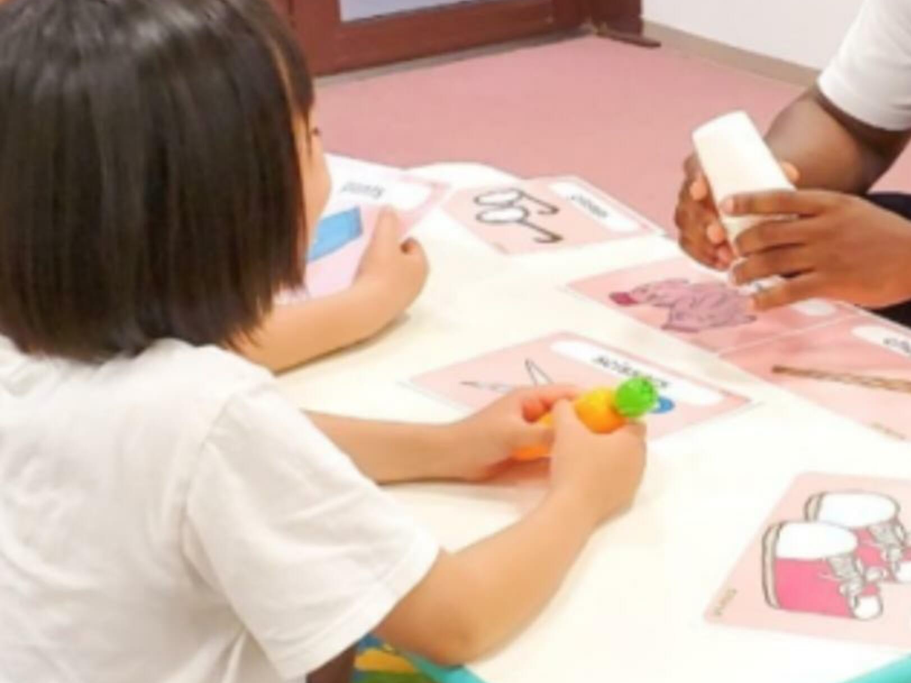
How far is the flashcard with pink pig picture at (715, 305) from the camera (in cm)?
150.7
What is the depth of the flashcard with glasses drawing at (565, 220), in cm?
173.7
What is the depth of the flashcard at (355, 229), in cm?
173.9
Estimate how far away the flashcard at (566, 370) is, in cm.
136.4
